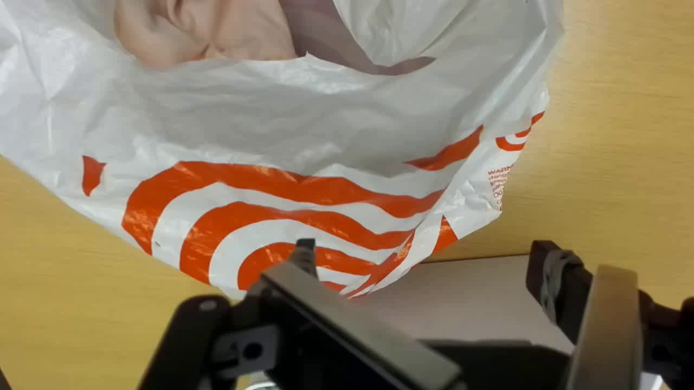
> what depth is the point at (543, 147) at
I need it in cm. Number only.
41.1
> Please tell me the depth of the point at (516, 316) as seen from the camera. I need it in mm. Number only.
417
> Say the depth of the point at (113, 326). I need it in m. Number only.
0.575
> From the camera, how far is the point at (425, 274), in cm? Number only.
48.3
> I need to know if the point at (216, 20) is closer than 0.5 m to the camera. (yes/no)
yes
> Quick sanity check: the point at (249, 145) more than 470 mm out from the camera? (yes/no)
no
